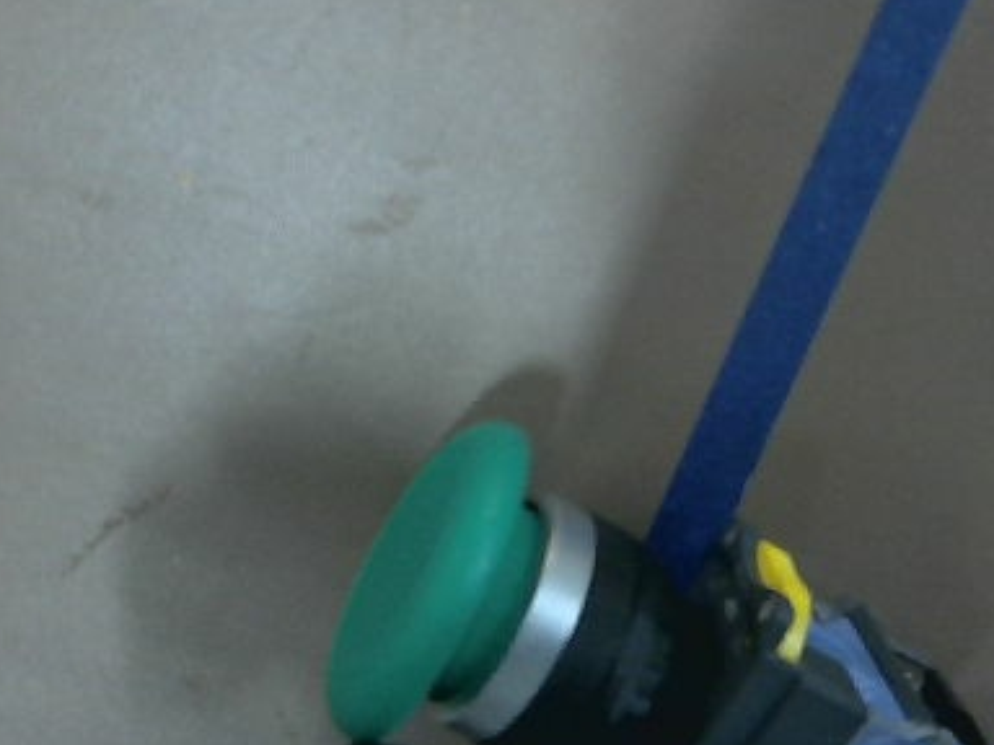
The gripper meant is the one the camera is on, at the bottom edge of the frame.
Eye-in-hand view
- pre-approach gripper alignment for the green button: 0.031 m left; 0.029 m up
